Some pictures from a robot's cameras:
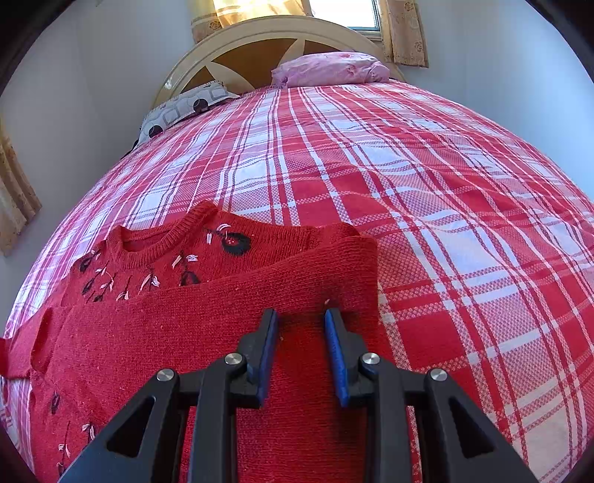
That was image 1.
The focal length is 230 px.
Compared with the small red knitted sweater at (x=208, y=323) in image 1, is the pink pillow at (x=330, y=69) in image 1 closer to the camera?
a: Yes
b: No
b
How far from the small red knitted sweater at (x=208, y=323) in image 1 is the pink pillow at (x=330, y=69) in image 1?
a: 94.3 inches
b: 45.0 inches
b
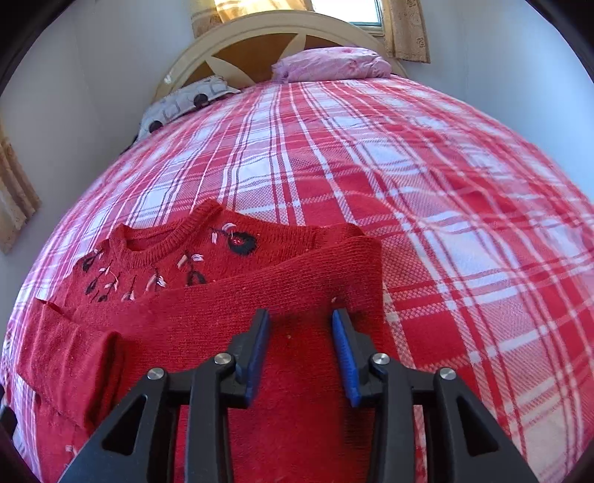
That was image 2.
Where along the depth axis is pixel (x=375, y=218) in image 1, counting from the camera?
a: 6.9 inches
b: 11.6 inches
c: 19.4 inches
a
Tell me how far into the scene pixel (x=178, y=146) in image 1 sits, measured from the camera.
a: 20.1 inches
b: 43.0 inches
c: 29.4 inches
a
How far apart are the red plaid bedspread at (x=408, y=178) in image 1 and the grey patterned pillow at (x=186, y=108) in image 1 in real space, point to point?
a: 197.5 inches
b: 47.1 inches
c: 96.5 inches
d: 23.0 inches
b
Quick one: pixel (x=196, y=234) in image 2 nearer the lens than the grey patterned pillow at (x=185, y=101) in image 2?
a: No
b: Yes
b
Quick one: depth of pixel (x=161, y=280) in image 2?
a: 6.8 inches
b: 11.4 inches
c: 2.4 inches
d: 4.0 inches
a
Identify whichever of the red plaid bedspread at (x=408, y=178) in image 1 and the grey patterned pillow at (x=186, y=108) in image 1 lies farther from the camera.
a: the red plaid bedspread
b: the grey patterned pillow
b
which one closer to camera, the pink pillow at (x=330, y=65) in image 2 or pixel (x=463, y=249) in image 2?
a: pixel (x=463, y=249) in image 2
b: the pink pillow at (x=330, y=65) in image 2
a
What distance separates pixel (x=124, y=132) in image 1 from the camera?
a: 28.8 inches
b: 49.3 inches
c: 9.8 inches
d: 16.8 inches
b
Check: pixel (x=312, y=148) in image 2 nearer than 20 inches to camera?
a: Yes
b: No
a
